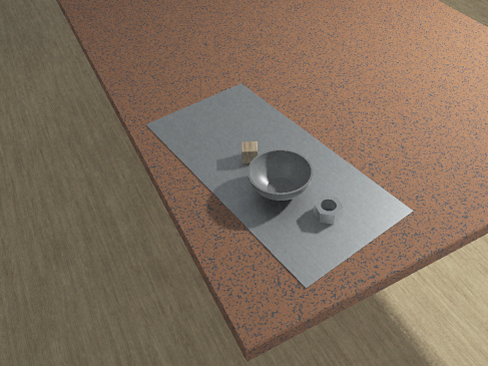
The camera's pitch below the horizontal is 45 deg.
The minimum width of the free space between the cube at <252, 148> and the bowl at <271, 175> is 21 millimetres.
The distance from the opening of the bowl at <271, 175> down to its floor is 37 millimetres.
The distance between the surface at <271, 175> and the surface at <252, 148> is 59 millimetres.
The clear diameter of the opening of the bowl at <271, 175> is 97 millimetres.
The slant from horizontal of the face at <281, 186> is 0 deg.
